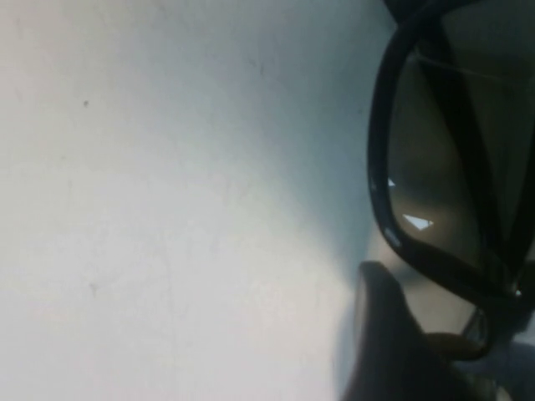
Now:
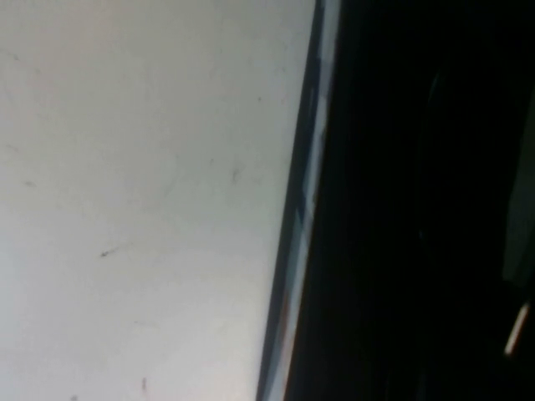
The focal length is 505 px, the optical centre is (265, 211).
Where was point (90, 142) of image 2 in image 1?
out of view
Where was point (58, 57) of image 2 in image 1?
out of view
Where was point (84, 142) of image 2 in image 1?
out of view
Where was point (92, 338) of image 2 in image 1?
out of view
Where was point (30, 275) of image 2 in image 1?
out of view
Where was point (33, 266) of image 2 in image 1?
out of view
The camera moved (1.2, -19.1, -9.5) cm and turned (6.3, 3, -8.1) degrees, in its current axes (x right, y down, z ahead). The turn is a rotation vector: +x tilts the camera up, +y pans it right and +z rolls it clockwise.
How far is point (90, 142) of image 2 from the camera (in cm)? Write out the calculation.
In image 1: out of view, so can't triangulate
Depth by eye ≈ 14.0 cm
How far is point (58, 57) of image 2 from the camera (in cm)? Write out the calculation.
In image 1: out of view, so can't triangulate
Depth by eye ≈ 13.4 cm
